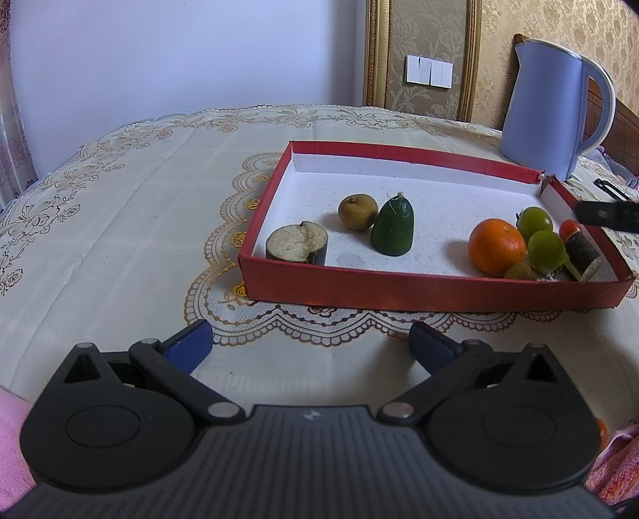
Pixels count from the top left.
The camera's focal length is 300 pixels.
farther object (the spot at [521, 345] | the spot at [443, 41]): spot at [443, 41]
the spot at [284, 358] depth value (m): 0.140
farthest of the spot at [175, 97] and the spot at [175, 219]: spot at [175, 97]
the spot at [247, 103] camera depth (m): 0.808
sensor-to-spot at [241, 226] distance (m): 0.228
